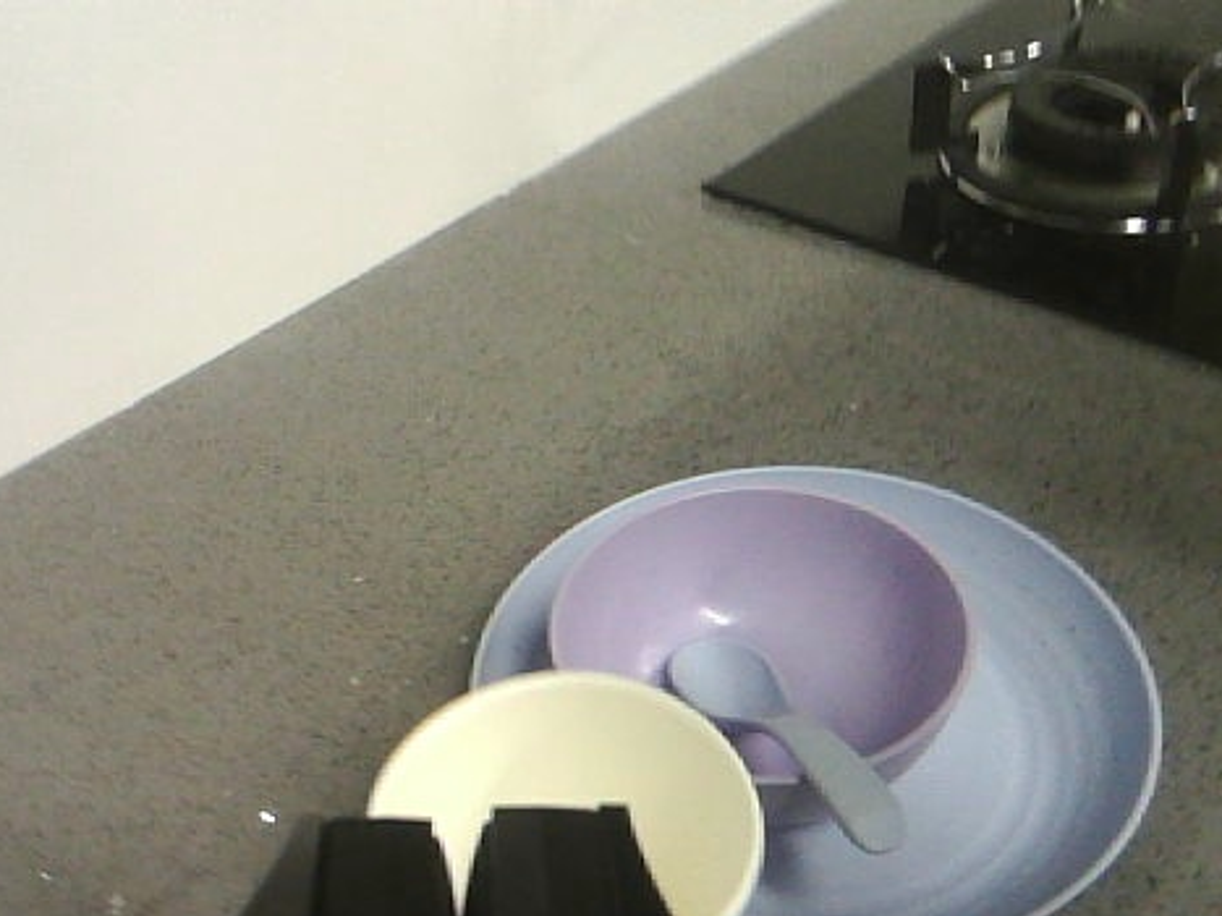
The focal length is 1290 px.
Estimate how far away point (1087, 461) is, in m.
0.552
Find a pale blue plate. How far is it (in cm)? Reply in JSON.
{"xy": [1053, 747], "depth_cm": 43.9}
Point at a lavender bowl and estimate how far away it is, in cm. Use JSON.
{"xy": [804, 590], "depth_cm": 47.9}
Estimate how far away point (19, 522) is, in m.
0.626
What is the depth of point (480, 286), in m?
0.724
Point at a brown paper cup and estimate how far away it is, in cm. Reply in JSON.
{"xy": [569, 770], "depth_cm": 34.4}
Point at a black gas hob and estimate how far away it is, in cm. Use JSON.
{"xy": [1118, 145], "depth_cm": 66.1}
